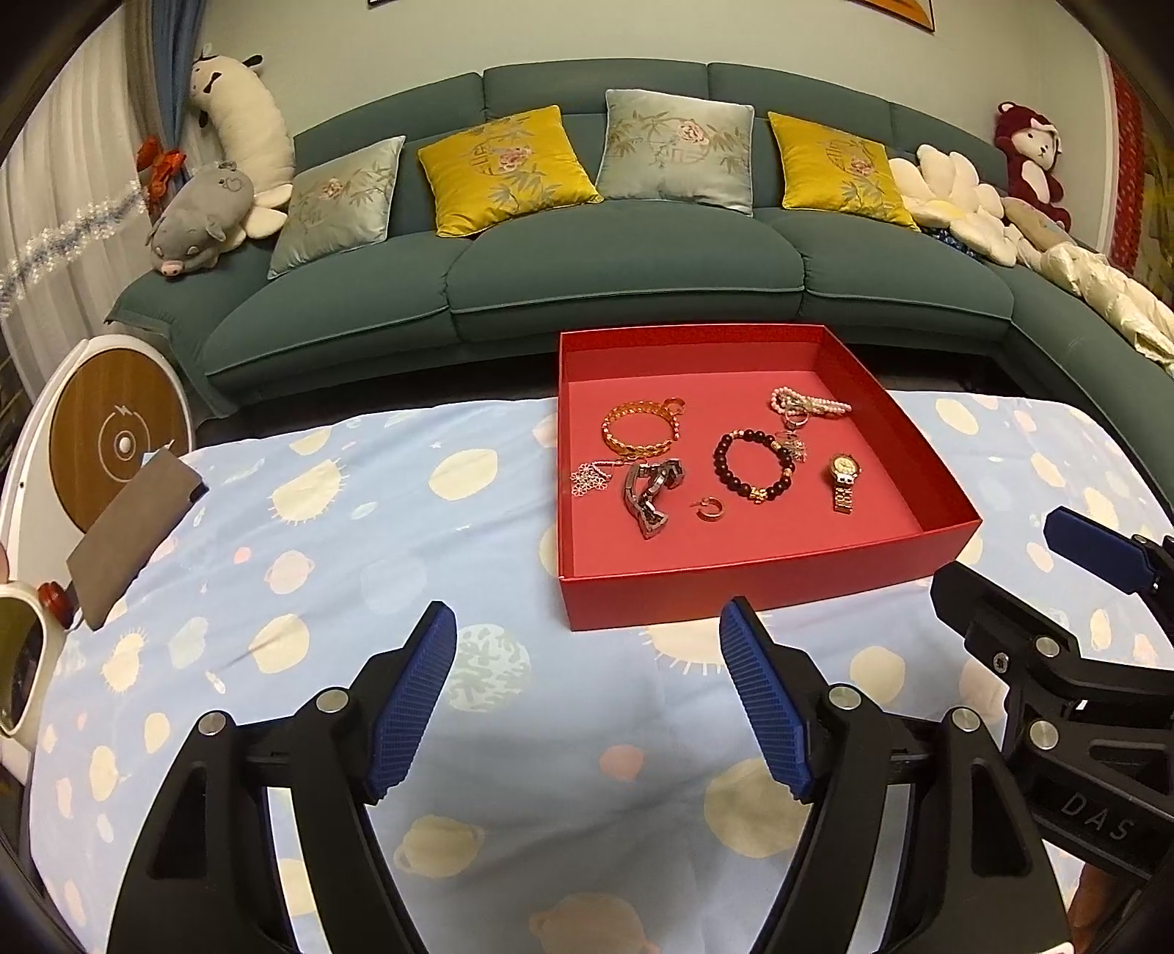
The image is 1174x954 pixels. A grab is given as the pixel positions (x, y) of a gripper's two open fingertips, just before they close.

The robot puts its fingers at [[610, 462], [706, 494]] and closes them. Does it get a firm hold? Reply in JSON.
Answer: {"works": true}

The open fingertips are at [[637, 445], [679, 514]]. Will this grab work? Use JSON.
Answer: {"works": false, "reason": "slips"}

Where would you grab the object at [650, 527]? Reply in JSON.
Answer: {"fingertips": [[608, 484], [679, 501]]}

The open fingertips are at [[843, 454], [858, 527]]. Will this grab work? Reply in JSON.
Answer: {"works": true}

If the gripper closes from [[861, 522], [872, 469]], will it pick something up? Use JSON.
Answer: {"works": false, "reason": "misses"}

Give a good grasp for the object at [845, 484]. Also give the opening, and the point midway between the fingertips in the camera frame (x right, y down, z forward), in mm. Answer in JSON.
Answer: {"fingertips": [[810, 456], [877, 520]], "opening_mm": 70, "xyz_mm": [173, -5, 277]}

